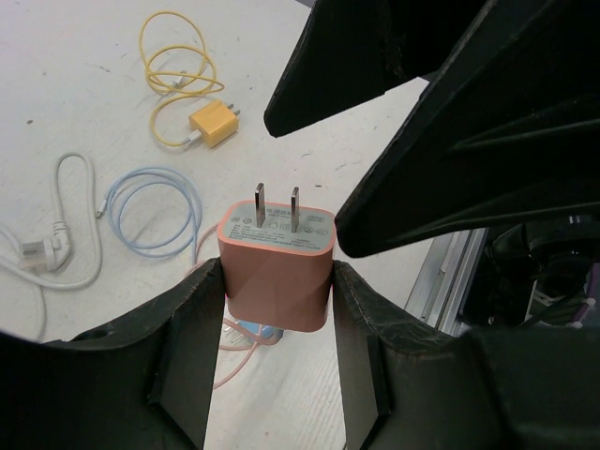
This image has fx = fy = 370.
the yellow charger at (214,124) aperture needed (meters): 0.045
